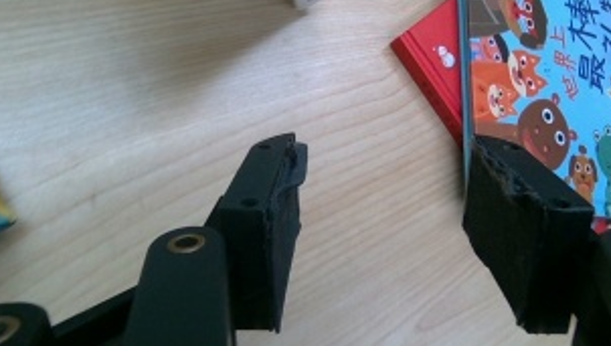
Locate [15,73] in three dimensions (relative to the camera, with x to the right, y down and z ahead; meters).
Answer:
(-0.109, -0.037, 0.172)

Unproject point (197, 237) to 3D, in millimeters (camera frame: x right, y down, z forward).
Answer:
(-17, 11, 73)

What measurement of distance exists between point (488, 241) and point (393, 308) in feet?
0.457

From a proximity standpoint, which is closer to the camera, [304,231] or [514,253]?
[514,253]

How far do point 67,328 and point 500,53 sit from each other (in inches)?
9.91

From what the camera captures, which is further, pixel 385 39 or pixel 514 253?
pixel 385 39

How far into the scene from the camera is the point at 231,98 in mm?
203

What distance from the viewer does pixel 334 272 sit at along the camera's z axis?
21.0 cm

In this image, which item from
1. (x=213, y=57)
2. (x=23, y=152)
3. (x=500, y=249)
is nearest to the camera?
(x=500, y=249)

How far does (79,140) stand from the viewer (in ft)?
0.581

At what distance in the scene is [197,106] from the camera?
0.644 feet

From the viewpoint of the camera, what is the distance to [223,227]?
76mm

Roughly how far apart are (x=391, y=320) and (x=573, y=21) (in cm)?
23.4

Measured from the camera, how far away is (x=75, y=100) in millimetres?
178

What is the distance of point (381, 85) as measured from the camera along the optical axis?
23.6cm

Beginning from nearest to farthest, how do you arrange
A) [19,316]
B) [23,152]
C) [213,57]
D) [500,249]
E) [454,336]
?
[19,316] → [500,249] → [23,152] → [213,57] → [454,336]

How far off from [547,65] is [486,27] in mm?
53

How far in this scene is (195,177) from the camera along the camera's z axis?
19.2cm

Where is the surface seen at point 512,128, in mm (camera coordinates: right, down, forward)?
(119, -25, 242)

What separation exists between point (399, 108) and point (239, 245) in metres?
0.181

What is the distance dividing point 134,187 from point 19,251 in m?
0.044

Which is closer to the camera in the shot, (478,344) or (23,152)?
(23,152)

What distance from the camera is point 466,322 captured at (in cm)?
23.5
